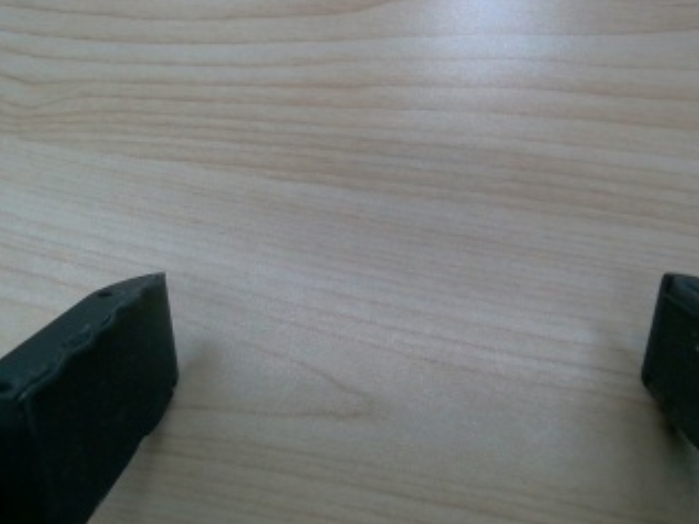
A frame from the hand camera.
Give me the range from the camera to the spot at pixel column 631, row 87.
129 mm
Give me the range from the camera to the spot at pixel column 253, row 160.
122 mm
Give me the range from the camera to the spot at pixel column 607, row 49.
136 mm
Give me the range from the camera to the spot at pixel column 505, row 478.
88 mm
Give me the range from the camera to the spot at pixel column 434, row 498.
87 mm
Give me the range from the camera to the spot at pixel column 582, row 107.
127 mm
The spot at pixel column 16, row 113 is how far from the camera?
132 mm
